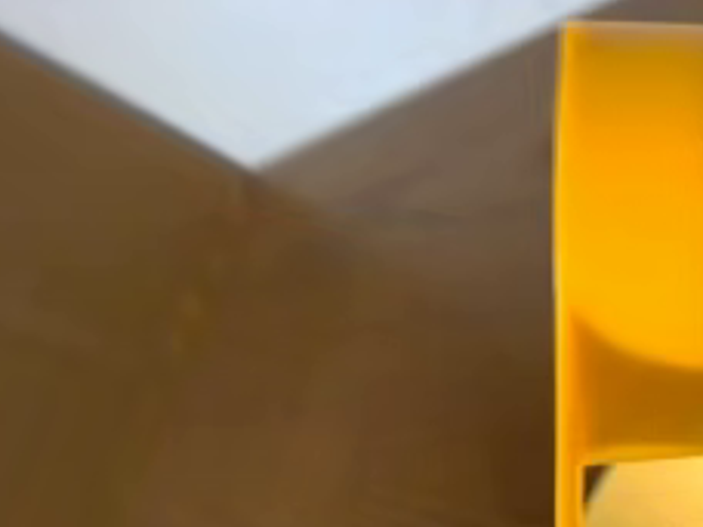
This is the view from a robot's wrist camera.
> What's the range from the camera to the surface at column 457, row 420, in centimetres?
52.2 cm
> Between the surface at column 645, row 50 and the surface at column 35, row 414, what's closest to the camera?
The surface at column 645, row 50
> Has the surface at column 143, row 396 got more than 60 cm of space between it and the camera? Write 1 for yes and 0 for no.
1
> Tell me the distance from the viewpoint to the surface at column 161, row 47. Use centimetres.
87.4 cm
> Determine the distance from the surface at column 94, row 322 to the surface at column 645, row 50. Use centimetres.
87.9 cm
